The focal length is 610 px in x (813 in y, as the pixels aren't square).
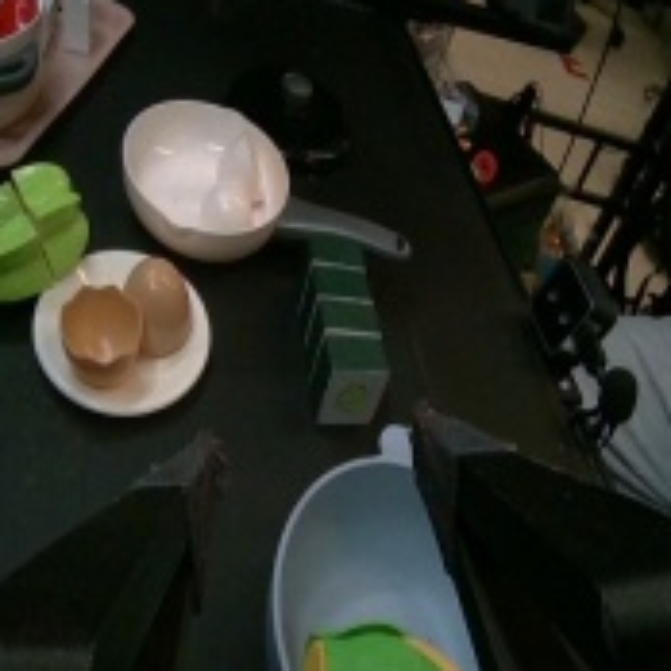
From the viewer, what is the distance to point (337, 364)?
1.166 feet

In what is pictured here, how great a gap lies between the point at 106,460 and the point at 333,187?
10.85 inches

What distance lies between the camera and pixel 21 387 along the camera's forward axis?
0.330 meters

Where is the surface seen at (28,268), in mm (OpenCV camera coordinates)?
(-179, -30, 344)

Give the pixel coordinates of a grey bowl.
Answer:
(395, 615)

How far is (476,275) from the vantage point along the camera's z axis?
20.04 inches

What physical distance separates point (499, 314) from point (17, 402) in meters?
0.351

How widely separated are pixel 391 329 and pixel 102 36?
1.069 ft

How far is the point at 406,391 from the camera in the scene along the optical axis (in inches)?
16.36

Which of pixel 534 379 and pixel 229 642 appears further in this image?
pixel 534 379

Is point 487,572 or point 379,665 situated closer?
point 487,572

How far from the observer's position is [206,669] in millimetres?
279

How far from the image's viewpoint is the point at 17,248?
1.094ft

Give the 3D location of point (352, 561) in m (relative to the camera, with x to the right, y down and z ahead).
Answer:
(0.009, 0.087, 0.311)

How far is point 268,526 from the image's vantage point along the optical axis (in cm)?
32.9

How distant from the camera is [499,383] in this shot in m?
0.447

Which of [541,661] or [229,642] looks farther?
[229,642]

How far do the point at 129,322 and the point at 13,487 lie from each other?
0.089 m
